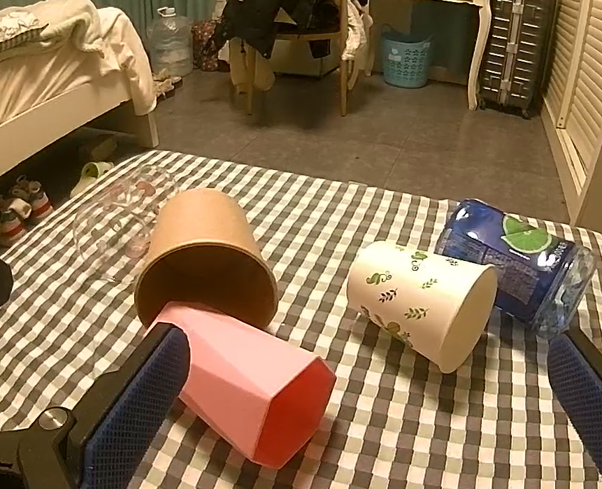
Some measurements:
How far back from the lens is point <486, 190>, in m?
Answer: 1.48m.
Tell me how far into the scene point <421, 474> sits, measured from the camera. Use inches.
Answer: Approximately 8in.
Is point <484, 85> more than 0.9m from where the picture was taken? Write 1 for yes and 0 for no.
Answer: 1
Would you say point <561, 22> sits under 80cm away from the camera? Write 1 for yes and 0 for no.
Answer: 0
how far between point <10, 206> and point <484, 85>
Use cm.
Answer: ~229cm
